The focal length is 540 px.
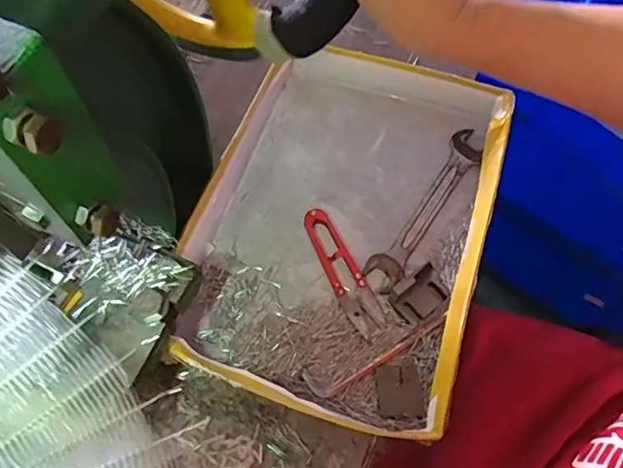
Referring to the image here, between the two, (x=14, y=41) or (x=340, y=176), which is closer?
(x=14, y=41)

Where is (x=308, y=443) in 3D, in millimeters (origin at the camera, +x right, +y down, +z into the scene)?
(-2, 147, 380)

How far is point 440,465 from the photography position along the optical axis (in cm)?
42.8

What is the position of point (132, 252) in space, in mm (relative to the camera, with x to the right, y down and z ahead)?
(-121, 12, 365)

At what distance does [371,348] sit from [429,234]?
4.42 inches

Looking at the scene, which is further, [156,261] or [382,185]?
[382,185]

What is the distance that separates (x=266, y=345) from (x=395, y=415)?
0.344 feet

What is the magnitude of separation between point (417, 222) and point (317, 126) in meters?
0.131

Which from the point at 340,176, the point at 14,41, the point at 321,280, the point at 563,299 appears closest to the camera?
the point at 14,41

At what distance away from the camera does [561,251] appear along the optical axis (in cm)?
96.3

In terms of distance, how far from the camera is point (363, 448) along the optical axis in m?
0.380

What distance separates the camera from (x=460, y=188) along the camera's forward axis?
472mm

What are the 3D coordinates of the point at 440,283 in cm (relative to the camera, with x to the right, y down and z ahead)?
(10.1, 3.9, 42.7)

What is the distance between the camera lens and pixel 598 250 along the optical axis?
91.6cm

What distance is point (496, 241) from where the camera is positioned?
1026 millimetres

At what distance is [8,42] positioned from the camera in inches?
7.43

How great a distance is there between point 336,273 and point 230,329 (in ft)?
0.305

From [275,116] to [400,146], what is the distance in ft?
0.396

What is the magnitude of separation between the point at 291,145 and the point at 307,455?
26.0 centimetres

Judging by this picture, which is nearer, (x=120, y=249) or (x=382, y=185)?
(x=120, y=249)

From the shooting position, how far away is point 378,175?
473 mm

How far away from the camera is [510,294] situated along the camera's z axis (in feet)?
3.642

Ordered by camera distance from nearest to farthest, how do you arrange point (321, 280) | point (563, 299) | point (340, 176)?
point (321, 280)
point (340, 176)
point (563, 299)
